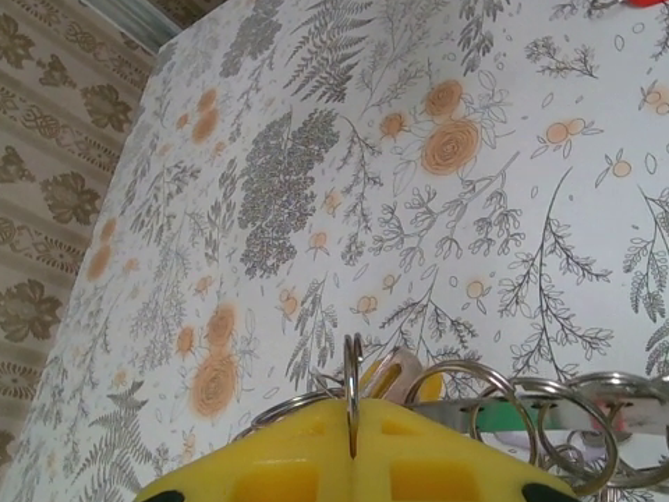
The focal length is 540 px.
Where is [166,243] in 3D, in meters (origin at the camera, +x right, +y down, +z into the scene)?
(-0.153, -0.007, 0.498)

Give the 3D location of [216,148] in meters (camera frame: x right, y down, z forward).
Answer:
(-0.112, -0.097, 0.514)

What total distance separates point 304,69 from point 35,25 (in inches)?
15.73

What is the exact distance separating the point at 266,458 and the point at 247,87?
1.634ft

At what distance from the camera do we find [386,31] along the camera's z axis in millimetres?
419

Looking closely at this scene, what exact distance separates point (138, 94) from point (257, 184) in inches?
16.09

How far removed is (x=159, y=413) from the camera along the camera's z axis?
0.397 m

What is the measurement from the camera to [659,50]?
26.3 centimetres

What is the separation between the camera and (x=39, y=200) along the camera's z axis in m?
0.616

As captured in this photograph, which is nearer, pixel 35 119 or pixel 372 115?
pixel 372 115

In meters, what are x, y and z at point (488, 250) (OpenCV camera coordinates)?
(0.079, 0.000, 0.279)

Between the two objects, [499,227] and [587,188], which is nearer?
[587,188]

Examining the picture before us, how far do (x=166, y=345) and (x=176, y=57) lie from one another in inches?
16.55

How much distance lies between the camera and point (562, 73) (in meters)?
0.295

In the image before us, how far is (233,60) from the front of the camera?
0.574 m

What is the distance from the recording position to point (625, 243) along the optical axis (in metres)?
0.236

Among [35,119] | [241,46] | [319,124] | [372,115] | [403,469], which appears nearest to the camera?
[403,469]

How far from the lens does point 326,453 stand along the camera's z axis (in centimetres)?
7.3

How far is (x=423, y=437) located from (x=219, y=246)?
37.9cm

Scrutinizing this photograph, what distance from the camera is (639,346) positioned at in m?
0.216

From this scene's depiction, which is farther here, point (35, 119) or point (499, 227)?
point (35, 119)

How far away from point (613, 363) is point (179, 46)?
0.652 metres

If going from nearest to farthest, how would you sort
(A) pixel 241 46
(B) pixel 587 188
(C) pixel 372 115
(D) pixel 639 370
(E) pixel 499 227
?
(D) pixel 639 370 < (B) pixel 587 188 < (E) pixel 499 227 < (C) pixel 372 115 < (A) pixel 241 46
